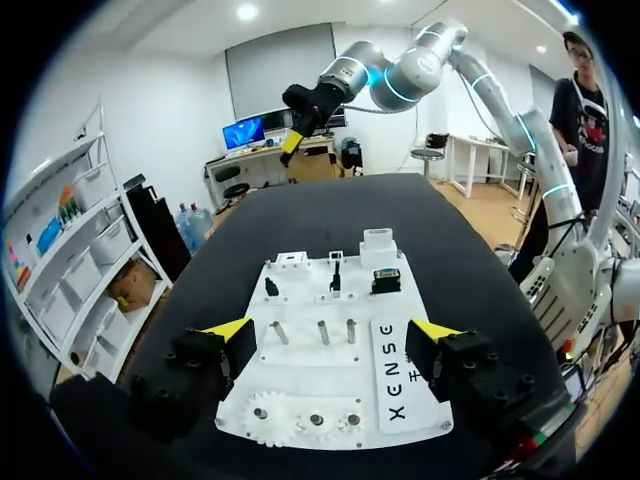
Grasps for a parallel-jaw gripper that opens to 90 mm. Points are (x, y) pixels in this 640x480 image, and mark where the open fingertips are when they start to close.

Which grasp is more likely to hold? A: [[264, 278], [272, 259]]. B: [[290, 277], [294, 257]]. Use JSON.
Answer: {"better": "B", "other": "misses"}

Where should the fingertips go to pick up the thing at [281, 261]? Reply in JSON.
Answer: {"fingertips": [[271, 267], [315, 264]]}

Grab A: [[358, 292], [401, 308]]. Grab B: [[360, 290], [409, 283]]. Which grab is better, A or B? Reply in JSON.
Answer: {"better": "B", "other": "slips"}

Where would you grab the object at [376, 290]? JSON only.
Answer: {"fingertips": [[359, 292], [411, 285]]}

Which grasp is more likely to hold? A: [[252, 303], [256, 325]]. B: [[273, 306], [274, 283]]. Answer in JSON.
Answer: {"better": "B", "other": "misses"}

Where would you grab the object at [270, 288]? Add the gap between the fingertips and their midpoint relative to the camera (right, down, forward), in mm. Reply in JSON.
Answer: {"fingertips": [[260, 302], [287, 286]], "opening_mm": 47, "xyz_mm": [-81, 72, 294]}

